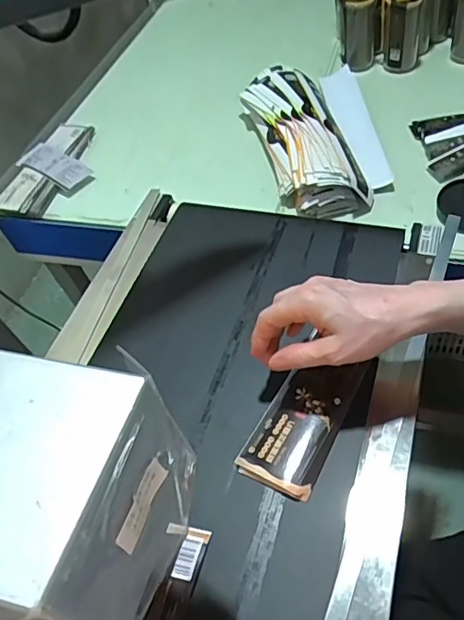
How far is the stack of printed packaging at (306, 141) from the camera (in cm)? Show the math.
Endpoints: (262, 70), (339, 217)
Physical size ~ 27.9 cm
Apparent size = sqrt((339 - 262)**2 + (217 - 70)**2) = 166 px
Focal length ~ 520 px
Depth = focal length * physical size / apparent size = 520 * 27.9 / 166 = 87.4 cm
